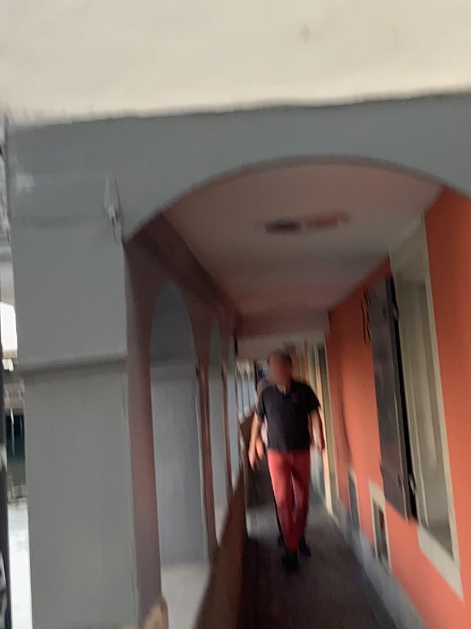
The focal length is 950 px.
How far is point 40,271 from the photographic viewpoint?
9.09 feet

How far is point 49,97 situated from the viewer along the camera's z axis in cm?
280

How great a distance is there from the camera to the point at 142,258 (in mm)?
3164

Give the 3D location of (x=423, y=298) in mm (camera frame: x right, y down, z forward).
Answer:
(924, -80, 4668)

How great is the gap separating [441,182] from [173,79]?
0.85m

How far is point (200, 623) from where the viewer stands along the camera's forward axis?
375 centimetres

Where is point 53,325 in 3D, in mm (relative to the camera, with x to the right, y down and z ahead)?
(-524, 29, 2763)

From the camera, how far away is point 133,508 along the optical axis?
2768 millimetres

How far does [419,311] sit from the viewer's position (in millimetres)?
4743

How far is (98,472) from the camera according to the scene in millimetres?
2747

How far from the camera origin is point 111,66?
279 centimetres

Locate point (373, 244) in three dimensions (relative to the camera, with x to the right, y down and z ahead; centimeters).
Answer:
(70, -35, 478)

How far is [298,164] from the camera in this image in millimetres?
2802
